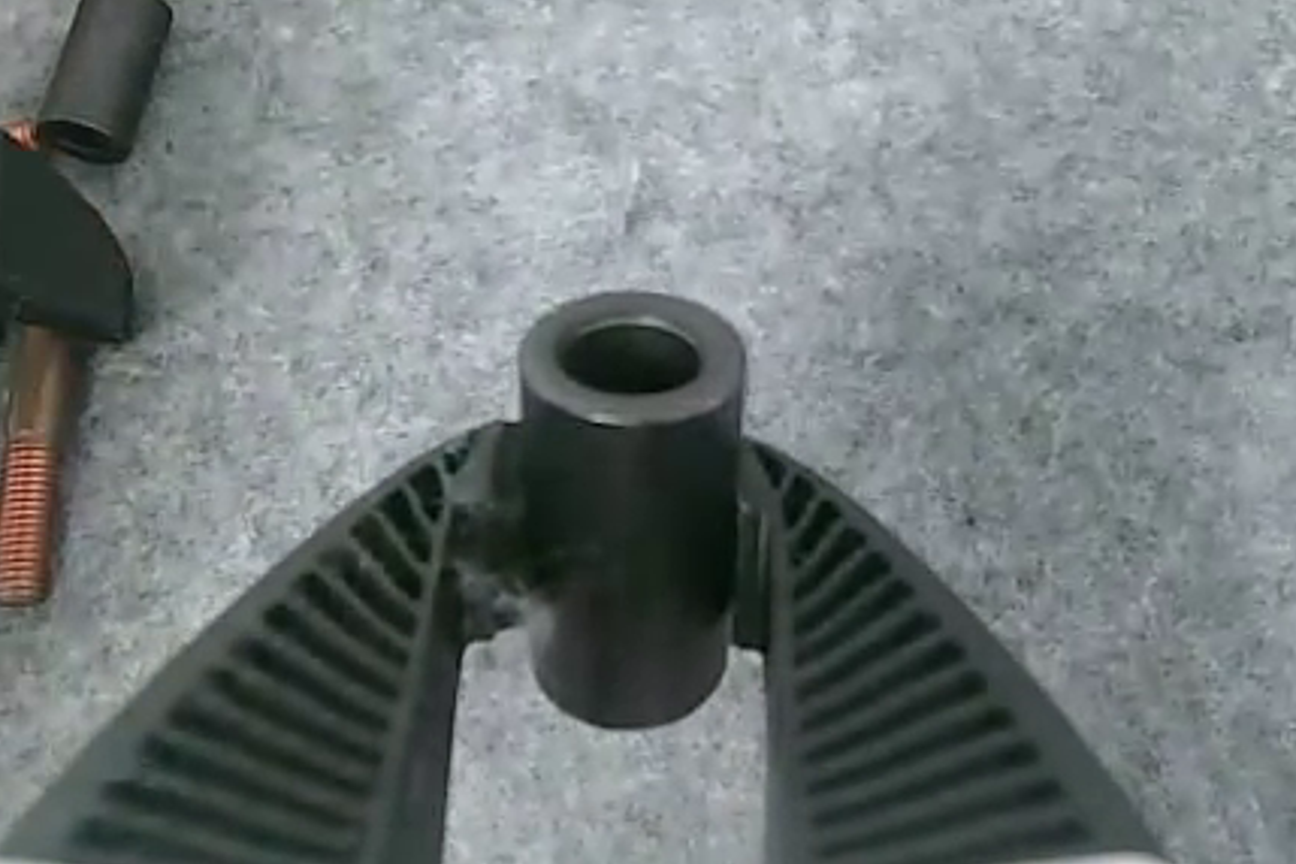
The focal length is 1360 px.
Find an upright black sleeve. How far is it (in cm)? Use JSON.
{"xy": [626, 506], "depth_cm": 10.6}
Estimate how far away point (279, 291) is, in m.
0.262
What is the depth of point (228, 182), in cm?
27.4
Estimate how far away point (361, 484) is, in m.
0.244
